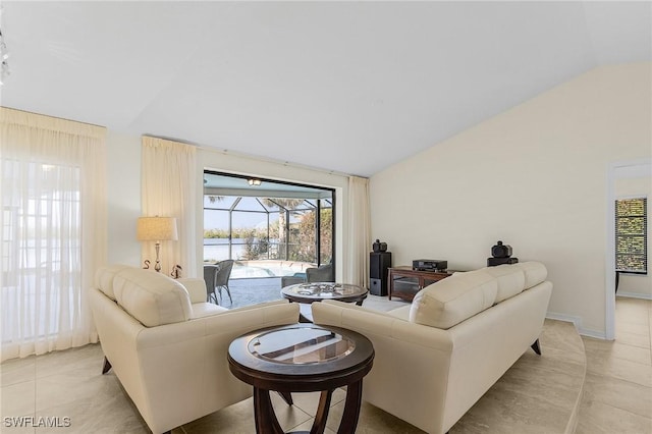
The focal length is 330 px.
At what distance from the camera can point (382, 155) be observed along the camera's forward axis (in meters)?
5.38

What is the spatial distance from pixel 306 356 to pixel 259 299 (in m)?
3.73

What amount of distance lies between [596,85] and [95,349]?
611 centimetres

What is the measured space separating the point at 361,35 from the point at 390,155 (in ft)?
9.50

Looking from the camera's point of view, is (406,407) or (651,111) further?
(651,111)

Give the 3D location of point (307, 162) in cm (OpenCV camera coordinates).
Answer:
(-29, -85, 512)

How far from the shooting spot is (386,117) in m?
4.15

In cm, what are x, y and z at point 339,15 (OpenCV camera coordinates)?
(10, -152, 247)

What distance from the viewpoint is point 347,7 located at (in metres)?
2.40

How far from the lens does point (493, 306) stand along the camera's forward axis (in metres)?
2.10

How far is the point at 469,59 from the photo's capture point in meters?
3.21

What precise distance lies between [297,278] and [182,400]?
3.38 m

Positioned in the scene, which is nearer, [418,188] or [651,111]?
[651,111]

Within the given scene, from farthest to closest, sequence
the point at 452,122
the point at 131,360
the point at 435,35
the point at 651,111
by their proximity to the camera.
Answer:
the point at 452,122 > the point at 651,111 > the point at 435,35 > the point at 131,360

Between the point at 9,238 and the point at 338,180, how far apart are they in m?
4.36

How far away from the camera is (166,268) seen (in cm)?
371

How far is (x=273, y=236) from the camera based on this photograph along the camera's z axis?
5633mm

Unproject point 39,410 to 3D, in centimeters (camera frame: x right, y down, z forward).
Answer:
(-185, 125, 212)

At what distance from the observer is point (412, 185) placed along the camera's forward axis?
18.5ft

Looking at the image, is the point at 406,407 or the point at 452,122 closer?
the point at 406,407

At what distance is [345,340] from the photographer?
1.76m

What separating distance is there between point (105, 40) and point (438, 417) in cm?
309

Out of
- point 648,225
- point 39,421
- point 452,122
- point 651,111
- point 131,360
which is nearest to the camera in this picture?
point 131,360
